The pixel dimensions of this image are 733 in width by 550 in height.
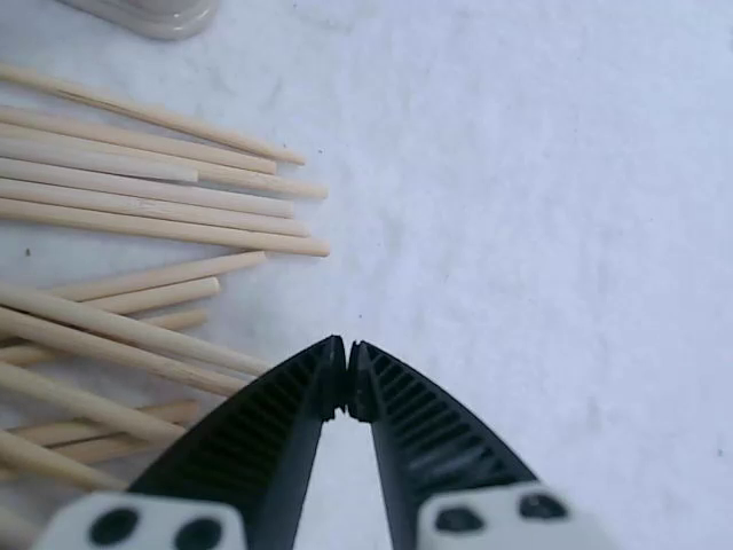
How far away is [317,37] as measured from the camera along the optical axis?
186mm

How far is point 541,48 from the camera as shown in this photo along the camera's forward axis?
0.725ft

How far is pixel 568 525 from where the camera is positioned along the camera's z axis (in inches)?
2.87

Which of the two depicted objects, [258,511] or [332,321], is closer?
[258,511]

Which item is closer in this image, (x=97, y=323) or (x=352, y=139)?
(x=97, y=323)

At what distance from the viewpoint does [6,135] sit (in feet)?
0.464

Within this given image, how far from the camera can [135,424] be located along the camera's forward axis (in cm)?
13.2

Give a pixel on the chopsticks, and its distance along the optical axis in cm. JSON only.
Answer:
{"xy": [148, 205], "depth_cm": 14.9}

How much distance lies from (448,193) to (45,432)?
14.1cm

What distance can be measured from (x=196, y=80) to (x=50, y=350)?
0.304 feet

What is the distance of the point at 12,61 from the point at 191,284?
0.086 meters

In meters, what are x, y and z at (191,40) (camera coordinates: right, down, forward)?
(-0.061, -0.077, 0.170)

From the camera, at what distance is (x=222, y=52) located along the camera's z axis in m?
0.173

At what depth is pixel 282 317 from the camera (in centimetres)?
15.9

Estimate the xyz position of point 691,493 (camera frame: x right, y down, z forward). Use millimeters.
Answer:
(114, 79, 188)

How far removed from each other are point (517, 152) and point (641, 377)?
3.83 inches

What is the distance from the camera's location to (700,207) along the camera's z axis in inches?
8.83

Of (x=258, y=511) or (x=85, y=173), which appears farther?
(x=85, y=173)
